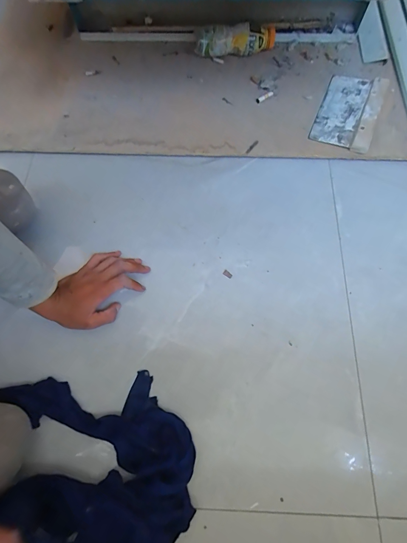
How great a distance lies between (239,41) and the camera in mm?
696

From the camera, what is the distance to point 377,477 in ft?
1.386

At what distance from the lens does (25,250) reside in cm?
41.3

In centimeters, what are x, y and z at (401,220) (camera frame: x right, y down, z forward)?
(36.3, -9.3, 56.2)

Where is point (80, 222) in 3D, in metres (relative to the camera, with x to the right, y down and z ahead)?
(-0.233, -0.093, 0.581)

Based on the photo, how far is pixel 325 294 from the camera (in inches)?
20.65

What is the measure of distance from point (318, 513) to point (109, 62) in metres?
0.957

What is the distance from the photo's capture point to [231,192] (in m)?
0.601

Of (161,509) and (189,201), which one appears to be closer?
(161,509)

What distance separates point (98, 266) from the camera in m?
0.515

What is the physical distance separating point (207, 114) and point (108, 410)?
59.4cm

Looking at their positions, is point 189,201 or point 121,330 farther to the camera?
point 189,201

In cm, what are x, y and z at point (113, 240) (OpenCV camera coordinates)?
(-16.6, -5.8, 56.6)

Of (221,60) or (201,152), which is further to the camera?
(221,60)

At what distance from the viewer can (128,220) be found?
58.6cm

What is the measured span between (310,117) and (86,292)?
55.8 cm

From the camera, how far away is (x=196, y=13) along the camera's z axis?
70.8 cm

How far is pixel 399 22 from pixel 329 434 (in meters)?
0.998

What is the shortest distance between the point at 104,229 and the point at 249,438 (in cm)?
42.9

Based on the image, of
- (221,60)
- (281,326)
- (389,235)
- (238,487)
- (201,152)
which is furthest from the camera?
(221,60)

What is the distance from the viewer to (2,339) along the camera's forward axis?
0.492 metres

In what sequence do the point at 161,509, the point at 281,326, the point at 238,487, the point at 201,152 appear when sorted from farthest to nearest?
the point at 201,152, the point at 281,326, the point at 238,487, the point at 161,509

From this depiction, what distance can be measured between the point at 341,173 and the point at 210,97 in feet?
1.066
